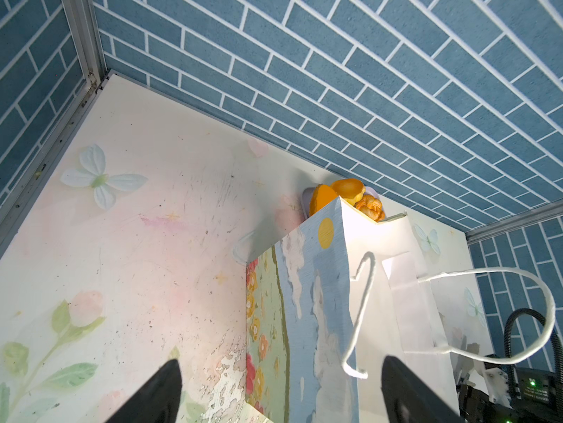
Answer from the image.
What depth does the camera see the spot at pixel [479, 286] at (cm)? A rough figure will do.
83 centimeters
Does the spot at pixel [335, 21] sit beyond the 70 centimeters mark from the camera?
no
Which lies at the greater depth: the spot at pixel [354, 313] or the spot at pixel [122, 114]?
the spot at pixel [122, 114]
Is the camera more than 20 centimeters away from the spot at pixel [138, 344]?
yes
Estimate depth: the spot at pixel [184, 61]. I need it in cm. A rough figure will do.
49 centimeters
